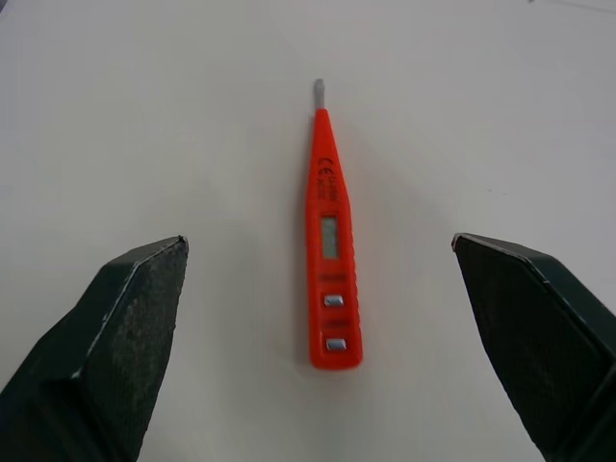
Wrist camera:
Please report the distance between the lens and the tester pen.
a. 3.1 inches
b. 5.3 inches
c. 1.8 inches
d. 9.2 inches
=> b
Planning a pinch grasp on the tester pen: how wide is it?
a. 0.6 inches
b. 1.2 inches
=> a
